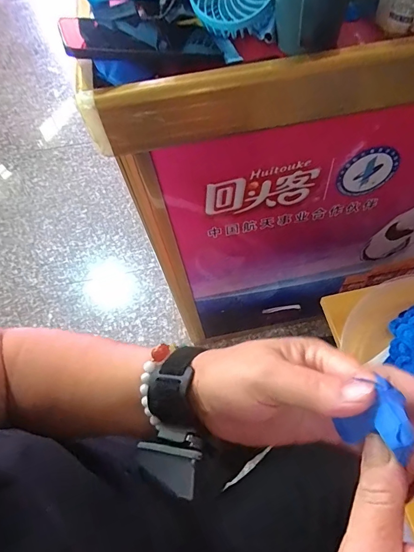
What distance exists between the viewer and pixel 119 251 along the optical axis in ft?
3.675

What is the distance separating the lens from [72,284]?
107.2 centimetres

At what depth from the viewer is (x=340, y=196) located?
0.563 m

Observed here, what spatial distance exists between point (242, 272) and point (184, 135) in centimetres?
34.4

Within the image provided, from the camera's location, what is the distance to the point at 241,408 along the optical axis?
0.217m

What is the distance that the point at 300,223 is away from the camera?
2.010 ft

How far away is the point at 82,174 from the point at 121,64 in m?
0.946

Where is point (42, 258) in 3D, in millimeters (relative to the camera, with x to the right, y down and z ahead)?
(-470, -47, 1112)

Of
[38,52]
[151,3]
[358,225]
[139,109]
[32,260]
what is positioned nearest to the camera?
[139,109]

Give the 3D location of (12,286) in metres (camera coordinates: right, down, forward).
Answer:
(-0.541, 0.031, 1.082)

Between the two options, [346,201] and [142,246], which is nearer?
[346,201]

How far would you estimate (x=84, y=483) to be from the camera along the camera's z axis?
0.842 feet

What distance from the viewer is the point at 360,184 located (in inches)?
21.50

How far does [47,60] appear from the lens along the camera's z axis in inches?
64.42

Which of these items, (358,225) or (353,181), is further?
(358,225)

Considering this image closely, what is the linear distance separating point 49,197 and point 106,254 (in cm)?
29.3

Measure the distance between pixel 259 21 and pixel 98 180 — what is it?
927mm

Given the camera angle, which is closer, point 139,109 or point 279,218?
point 139,109

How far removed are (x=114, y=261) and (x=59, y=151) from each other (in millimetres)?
479

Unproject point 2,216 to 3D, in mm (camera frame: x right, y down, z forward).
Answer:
(-625, -181, 1199)

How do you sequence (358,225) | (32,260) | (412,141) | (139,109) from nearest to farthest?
(139,109) < (412,141) < (358,225) < (32,260)

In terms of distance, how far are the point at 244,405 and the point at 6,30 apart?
6.821 feet

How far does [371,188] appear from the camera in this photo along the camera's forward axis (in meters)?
0.556
